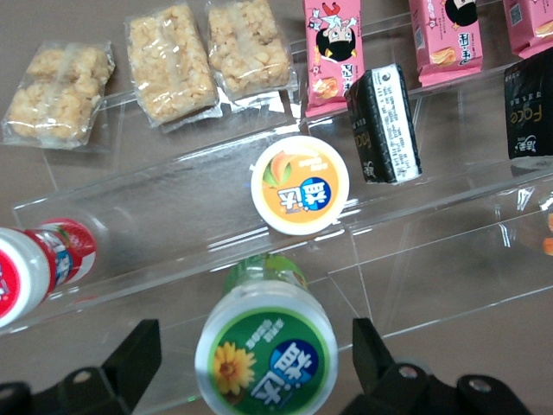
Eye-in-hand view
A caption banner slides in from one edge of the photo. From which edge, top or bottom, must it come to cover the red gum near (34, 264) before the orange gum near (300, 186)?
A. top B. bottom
B.
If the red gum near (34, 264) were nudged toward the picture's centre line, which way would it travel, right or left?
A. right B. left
A.
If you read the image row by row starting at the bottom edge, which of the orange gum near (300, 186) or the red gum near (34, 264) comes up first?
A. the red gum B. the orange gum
A.
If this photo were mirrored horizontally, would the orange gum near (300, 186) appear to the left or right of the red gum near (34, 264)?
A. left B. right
A.
